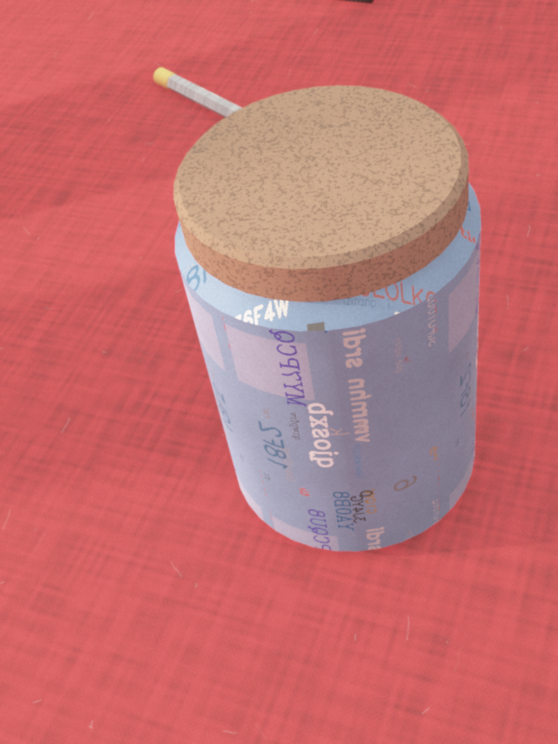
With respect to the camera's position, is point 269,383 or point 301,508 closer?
point 269,383

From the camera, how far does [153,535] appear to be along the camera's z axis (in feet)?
1.128

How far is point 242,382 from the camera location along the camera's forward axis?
0.274m

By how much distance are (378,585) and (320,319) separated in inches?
4.48

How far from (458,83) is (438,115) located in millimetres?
261

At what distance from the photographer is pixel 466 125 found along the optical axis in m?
0.484

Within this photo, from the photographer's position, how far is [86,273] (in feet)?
1.463

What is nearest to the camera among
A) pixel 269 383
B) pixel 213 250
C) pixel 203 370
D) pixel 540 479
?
pixel 213 250

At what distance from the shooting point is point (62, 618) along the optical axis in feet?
1.070

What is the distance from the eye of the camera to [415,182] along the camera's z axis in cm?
24.8

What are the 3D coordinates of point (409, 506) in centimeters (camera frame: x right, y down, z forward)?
(4.2, 4.3, 30.9)

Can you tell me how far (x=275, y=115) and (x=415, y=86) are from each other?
0.852 ft

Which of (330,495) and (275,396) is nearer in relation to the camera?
(275,396)

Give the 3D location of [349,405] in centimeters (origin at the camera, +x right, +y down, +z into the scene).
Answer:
(1.9, 0.9, 26.7)

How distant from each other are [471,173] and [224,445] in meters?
0.188

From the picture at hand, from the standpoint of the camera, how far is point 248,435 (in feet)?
0.969

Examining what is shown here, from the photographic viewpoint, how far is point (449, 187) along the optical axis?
0.245 m
